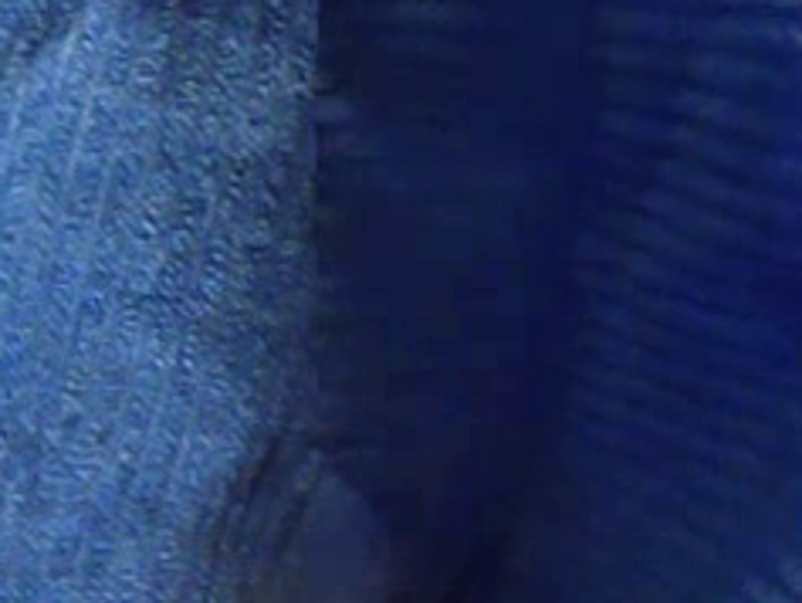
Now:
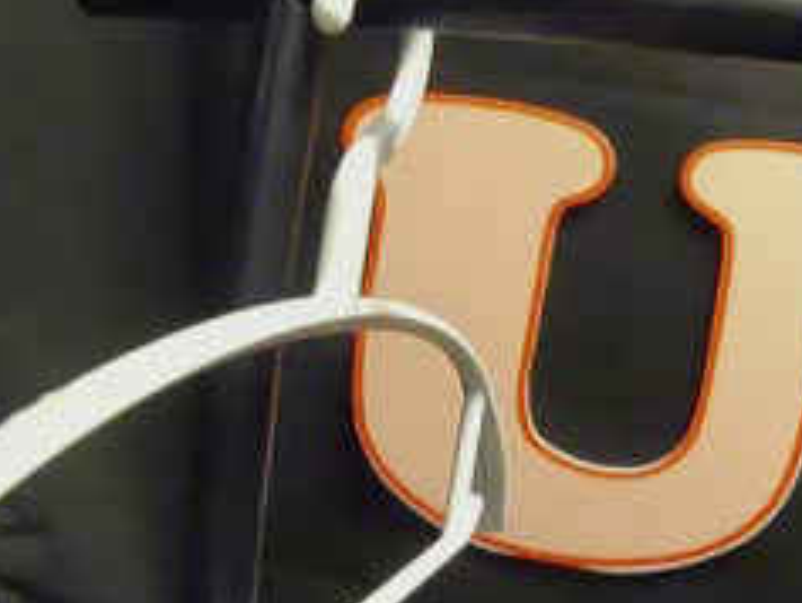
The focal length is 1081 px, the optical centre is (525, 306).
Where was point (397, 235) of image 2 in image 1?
hidden
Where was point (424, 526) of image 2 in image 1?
hidden
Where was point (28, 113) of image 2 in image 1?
out of view
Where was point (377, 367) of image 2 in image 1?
hidden
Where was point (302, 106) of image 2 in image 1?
out of view
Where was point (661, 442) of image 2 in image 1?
hidden
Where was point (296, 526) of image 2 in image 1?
out of view
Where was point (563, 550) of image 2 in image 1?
hidden
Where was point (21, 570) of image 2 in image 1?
out of view
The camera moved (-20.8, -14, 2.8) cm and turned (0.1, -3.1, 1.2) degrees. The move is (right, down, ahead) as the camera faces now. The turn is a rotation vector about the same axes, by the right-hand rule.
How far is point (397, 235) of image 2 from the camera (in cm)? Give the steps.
Same point in image 1: hidden, so can't triangulate
Estimated depth ≈ 63.0 cm
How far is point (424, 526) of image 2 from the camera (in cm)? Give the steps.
Same point in image 1: hidden, so can't triangulate
Estimated depth ≈ 67.1 cm
